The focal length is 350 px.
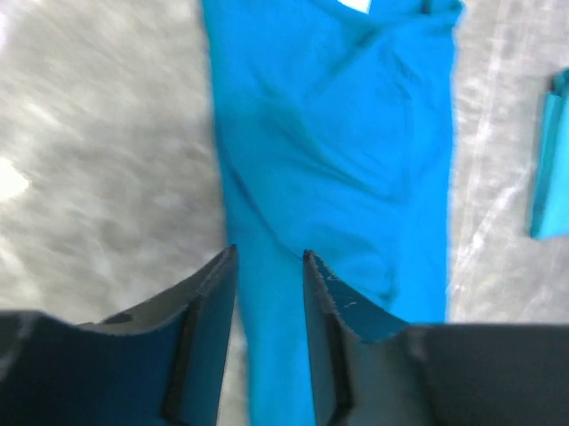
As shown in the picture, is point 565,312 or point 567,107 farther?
point 565,312

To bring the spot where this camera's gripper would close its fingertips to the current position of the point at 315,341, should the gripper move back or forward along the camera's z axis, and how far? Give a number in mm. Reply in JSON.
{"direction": "back", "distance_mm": 59}

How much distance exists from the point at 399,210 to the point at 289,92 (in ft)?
0.434

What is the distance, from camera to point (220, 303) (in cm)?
11.0

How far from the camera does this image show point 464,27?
0.320 m

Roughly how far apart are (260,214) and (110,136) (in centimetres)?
9.3

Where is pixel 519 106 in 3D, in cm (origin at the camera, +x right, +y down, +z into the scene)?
(26.8, -12.4, 39.0)

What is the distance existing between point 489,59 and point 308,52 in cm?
23.6

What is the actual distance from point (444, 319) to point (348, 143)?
0.701ft

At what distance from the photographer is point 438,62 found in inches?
11.21

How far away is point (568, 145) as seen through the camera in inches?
16.28

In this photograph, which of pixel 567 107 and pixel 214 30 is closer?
pixel 214 30

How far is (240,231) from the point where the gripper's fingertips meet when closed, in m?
0.068

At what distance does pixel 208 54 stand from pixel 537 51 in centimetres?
40.6

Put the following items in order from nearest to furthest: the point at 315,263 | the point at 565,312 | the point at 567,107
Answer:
the point at 315,263 → the point at 567,107 → the point at 565,312

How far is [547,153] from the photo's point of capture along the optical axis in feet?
1.362

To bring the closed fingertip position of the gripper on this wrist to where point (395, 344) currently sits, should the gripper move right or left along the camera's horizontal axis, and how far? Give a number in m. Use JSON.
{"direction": "right", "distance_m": 0.018}

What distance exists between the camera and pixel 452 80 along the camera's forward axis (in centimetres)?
29.8

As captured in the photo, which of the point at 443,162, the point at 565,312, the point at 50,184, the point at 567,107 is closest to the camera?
the point at 50,184

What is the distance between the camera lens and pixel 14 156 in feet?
0.505

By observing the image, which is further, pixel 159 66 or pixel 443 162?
pixel 443 162

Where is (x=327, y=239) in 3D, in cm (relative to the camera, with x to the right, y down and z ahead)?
(3.1, 1.7, 24.2)

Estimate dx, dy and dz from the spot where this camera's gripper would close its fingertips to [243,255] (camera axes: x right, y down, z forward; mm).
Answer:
(-19, 7, 67)

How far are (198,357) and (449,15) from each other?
1.007 ft

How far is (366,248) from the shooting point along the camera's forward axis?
0.260 metres

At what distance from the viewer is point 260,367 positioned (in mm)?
226

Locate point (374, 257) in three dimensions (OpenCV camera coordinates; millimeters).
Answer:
(70, 33, 266)
